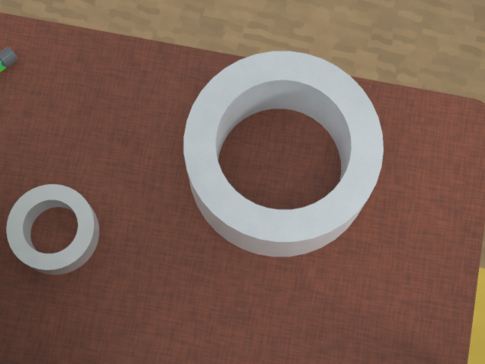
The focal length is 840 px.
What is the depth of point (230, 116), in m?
0.49
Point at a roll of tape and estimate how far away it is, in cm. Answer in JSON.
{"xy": [32, 210], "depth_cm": 49.2}
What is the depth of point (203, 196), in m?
0.46
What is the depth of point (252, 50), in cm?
135.8
